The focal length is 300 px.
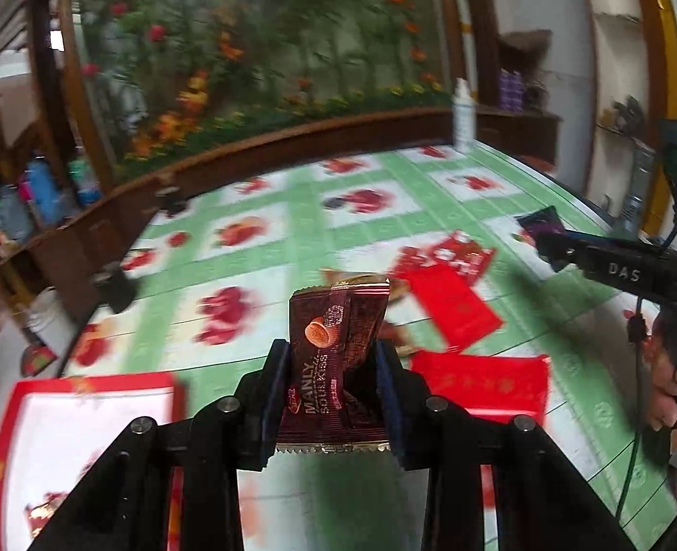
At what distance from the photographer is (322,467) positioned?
17.4 centimetres

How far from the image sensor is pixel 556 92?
1.08 meters

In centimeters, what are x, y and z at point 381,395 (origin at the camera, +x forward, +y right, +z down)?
(10.1, 1.5, 4.3)

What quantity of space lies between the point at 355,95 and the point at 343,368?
1.40 meters

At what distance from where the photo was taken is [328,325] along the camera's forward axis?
11.8 cm

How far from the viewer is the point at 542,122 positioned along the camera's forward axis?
46.22 inches

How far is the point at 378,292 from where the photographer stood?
0.12 m

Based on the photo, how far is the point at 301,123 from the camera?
121.1 centimetres

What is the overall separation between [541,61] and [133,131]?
2196mm

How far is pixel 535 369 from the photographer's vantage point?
0.18 m

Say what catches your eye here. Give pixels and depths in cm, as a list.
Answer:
- table (268,262): 37.3 cm
- brown Manly snack packet (332,360): 11.0 cm

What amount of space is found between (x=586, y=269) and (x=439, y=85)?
4.830 feet

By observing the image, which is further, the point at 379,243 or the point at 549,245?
the point at 379,243

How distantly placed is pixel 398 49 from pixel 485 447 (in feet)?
5.13

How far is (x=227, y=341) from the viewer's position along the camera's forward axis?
278mm

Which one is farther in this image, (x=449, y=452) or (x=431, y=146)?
(x=431, y=146)

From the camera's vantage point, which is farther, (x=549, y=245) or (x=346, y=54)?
(x=346, y=54)

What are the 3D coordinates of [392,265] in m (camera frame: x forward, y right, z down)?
(0.332, 0.061, -0.011)
